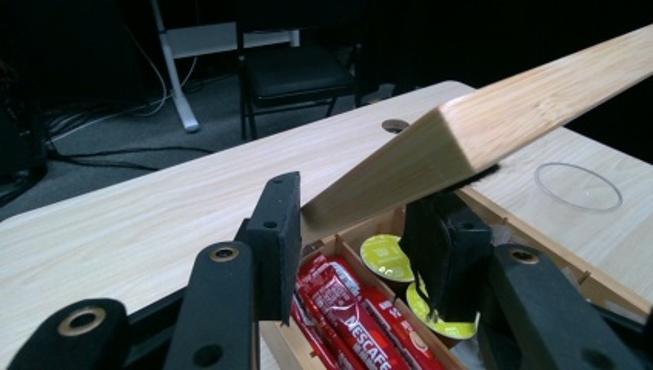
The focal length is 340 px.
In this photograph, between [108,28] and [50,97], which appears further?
[50,97]

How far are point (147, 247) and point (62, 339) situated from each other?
0.34m

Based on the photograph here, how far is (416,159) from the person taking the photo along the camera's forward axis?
2.39 inches

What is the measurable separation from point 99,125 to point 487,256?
214.9cm

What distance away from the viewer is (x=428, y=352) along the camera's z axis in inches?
8.29

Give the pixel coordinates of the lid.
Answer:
(525, 100)

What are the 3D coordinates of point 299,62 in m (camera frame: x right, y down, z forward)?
(-0.111, -0.500, 1.362)

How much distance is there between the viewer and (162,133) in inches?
68.54

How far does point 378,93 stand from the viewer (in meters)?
1.97

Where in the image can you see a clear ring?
(578,185)

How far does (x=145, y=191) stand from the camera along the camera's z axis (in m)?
0.42

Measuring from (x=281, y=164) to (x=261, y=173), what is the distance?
0.03 metres

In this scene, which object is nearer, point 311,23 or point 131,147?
point 311,23

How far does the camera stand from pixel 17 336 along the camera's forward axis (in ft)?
0.92

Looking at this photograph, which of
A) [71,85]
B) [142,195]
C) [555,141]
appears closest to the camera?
[142,195]

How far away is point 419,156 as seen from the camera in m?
0.06

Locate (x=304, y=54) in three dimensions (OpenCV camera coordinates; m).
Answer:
(-0.097, -0.561, 1.437)

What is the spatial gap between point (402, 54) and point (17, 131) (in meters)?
1.72

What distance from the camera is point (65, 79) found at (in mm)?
1631
